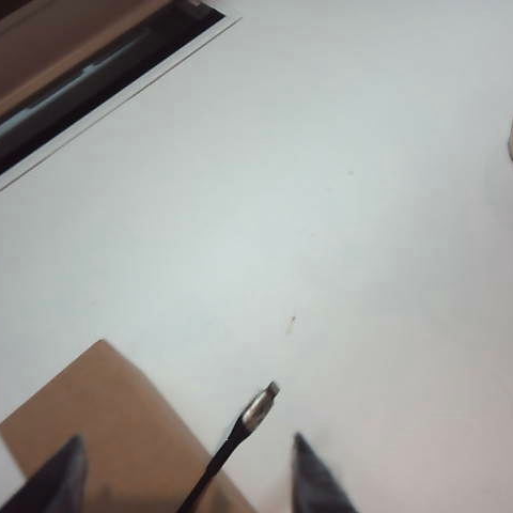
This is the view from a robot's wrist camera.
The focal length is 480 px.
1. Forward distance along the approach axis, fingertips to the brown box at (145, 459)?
8.7 centimeters
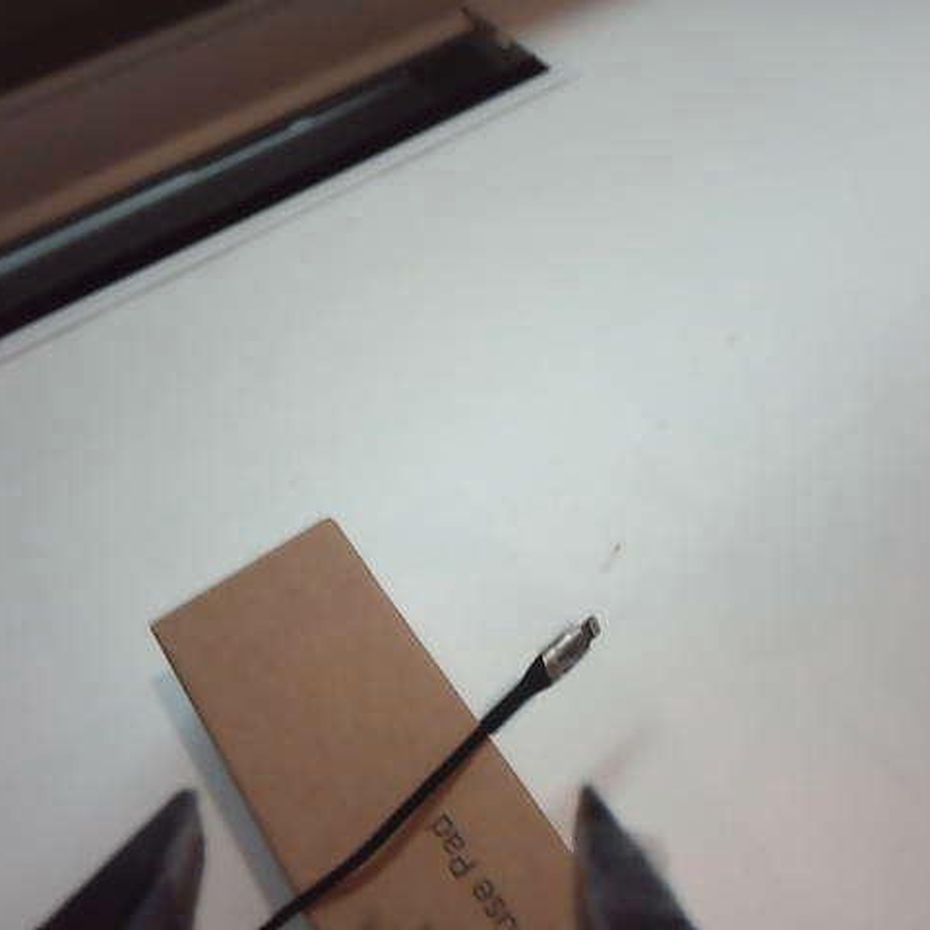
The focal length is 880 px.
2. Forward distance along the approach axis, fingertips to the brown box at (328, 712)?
12.6 centimeters
